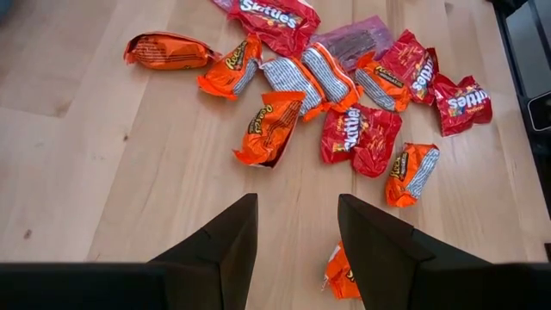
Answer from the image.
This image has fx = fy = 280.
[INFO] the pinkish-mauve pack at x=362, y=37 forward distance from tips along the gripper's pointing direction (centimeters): 24.4
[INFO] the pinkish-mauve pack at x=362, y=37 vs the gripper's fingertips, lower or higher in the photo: higher
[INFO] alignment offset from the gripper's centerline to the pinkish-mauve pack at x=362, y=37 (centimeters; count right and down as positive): +8.5, -7.6
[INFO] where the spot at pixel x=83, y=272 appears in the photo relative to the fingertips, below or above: below
